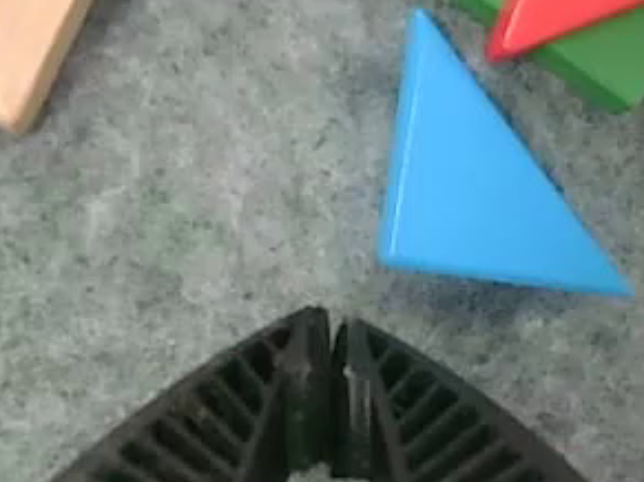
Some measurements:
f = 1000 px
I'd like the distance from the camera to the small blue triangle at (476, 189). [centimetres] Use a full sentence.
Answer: Along the camera's viewing axis, the small blue triangle at (476, 189) is 13.4cm out.
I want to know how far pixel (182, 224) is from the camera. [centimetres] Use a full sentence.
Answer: Pixel (182, 224) is at a depth of 13.8cm.
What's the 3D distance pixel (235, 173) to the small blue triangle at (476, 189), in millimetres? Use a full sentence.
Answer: The distance from pixel (235, 173) to the small blue triangle at (476, 189) is 33mm.
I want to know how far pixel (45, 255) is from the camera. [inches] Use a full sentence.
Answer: Looking through the camera, pixel (45, 255) is about 5.3in away.
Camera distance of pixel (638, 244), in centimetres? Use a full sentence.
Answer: The camera is separated from pixel (638, 244) by 14.8cm.
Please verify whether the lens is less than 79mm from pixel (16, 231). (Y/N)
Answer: N
